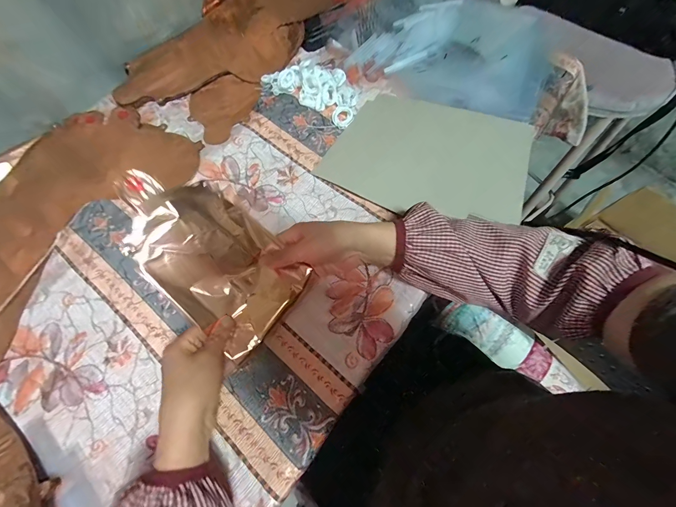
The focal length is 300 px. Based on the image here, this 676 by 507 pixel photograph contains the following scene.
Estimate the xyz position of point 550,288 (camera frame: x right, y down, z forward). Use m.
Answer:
(0.206, 0.034, 0.291)

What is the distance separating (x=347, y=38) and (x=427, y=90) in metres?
0.17

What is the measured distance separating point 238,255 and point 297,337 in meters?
0.12

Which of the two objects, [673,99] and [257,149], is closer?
[257,149]

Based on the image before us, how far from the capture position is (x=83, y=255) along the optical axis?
0.40 meters

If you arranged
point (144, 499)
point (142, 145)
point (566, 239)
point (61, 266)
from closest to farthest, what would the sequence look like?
point (144, 499) < point (566, 239) < point (61, 266) < point (142, 145)

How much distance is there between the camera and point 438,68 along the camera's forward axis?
18.76 inches

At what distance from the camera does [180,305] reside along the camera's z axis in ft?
1.04

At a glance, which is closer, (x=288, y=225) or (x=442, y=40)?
(x=288, y=225)

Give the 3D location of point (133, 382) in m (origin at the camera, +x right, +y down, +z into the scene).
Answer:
(-0.234, 0.146, 0.341)

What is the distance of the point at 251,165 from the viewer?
45.5cm

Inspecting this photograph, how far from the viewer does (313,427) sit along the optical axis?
0.31 metres

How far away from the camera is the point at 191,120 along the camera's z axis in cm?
48.4

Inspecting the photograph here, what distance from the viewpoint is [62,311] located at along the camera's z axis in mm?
373

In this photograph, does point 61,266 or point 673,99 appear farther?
point 673,99

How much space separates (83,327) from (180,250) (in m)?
0.18

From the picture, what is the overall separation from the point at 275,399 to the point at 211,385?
76 millimetres

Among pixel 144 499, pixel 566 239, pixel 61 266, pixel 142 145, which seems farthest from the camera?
pixel 142 145

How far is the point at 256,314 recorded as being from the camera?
0.35 m

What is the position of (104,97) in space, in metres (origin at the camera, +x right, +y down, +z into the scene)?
(-0.383, -0.256, 0.490)

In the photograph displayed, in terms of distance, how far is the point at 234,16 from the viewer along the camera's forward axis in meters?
0.58

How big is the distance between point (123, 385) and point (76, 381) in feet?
0.19

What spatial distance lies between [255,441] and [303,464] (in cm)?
5.4
